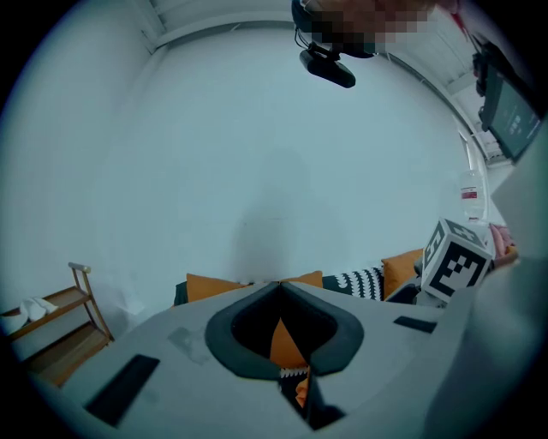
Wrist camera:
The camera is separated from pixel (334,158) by 23.3 in.
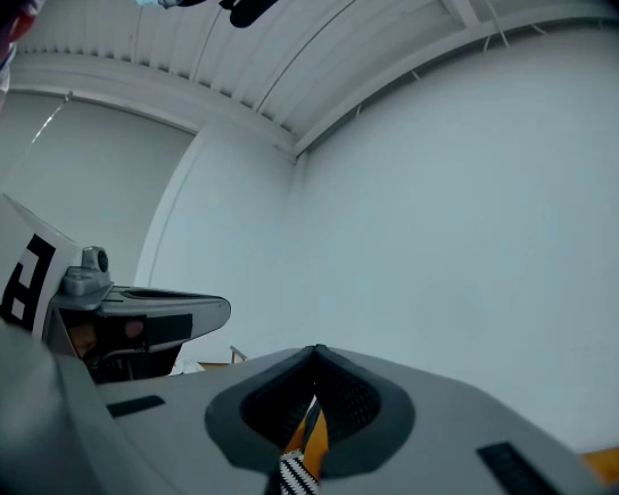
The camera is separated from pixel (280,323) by 45.3 in.
